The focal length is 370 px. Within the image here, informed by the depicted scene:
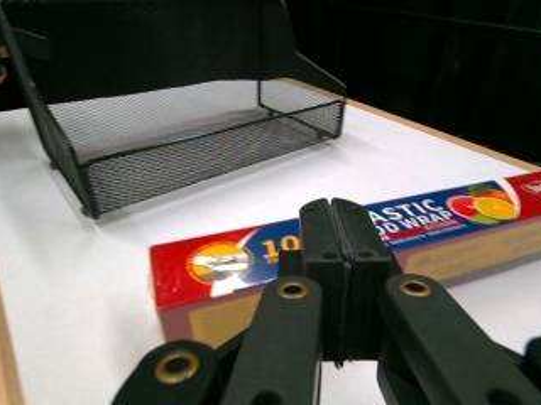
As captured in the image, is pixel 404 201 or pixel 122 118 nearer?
pixel 404 201

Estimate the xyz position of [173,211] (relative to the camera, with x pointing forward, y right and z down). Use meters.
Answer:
(0.346, -0.088, 0.009)

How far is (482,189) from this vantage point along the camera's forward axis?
26.6 cm

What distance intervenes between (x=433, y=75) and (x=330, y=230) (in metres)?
1.691

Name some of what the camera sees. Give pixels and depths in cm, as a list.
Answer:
- box [450,233]: 22.4 cm

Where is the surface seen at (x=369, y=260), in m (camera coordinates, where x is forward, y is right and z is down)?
(0.075, 0.021, 0.012)

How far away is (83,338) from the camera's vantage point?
0.767 feet

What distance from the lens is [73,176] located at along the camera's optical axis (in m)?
0.315

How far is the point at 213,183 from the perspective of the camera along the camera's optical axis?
389 mm

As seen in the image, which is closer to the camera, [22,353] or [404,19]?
[22,353]

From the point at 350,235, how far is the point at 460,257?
190 mm

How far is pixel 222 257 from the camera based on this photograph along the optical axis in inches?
8.18

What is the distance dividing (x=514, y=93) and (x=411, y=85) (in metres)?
0.588

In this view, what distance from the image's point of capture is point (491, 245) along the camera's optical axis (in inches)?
9.52

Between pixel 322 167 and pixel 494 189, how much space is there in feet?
0.628

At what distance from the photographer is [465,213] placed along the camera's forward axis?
242mm

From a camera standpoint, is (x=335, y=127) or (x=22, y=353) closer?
(x=22, y=353)

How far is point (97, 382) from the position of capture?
210mm
